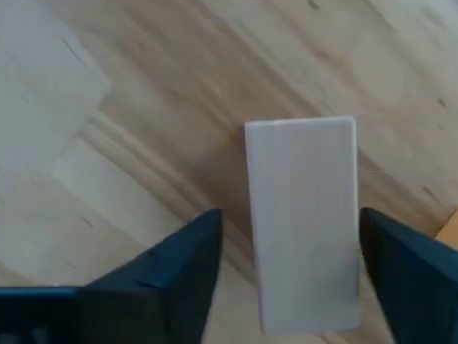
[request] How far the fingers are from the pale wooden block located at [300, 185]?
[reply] About 2.5 cm.
